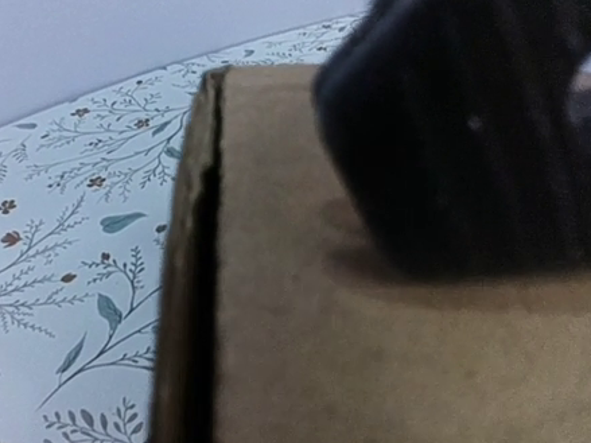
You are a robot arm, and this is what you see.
1. Looking at this photo, what's the depth of pixel (365, 2)?
66.8 cm.
2. What's the z-distance of pixel (62, 407) from the camera?
19.4 cm.
3. For pixel (115, 24) and pixel (132, 341), whose distance to the camera is larger?
Pixel (115, 24).
4. Let me know the depth of pixel (50, 399).
19.7 cm.
5. Of pixel (69, 65) and pixel (39, 230), which is a longer way from the camera?
Pixel (69, 65).
6. How distant is pixel (50, 399) from pixel (62, 407)?
0.9 cm.
